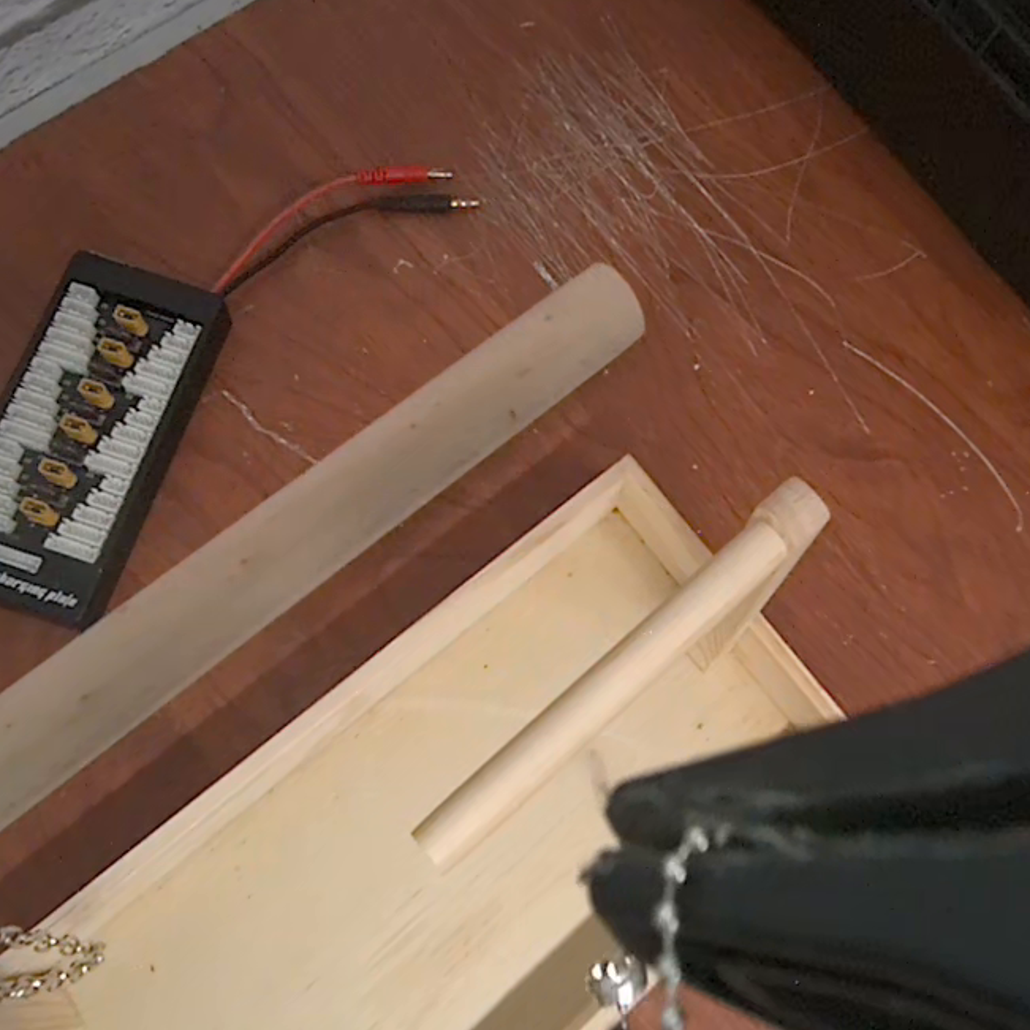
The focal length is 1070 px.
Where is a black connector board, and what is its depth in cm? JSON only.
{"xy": [40, 519], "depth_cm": 42.5}
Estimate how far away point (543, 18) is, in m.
0.553
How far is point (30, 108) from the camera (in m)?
0.520
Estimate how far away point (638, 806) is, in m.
0.100
